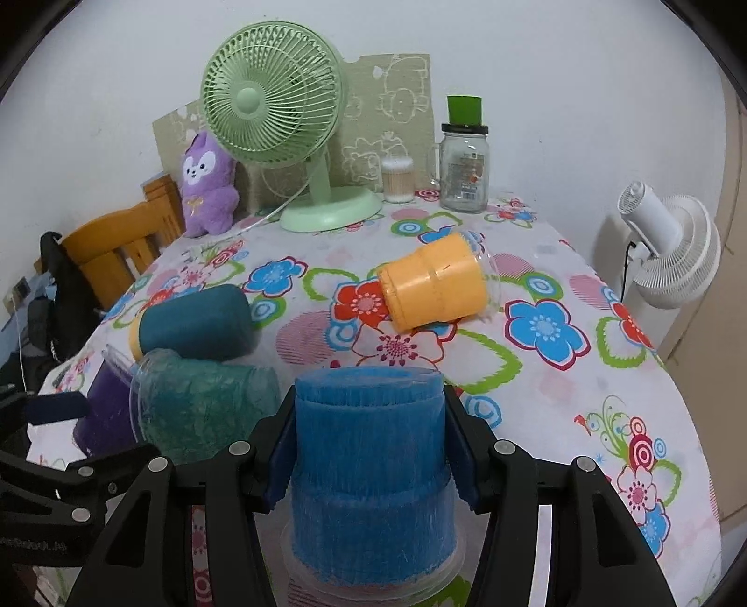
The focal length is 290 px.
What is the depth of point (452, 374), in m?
0.194
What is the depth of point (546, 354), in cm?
19.5
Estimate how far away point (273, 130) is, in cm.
27.9
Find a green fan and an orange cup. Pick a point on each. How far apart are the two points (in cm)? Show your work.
Green fan: at (273, 95), depth ≈ 24.2 cm
Orange cup: at (447, 281), depth ≈ 19.5 cm
Offset in the image plane ≈ 28.3 cm
Depth offset = 24.2 − 19.5 = 4.7 cm
Distance = √(offset in the image plane² + depth offset²) = √(28.3² + 4.7²) = 28.7 cm
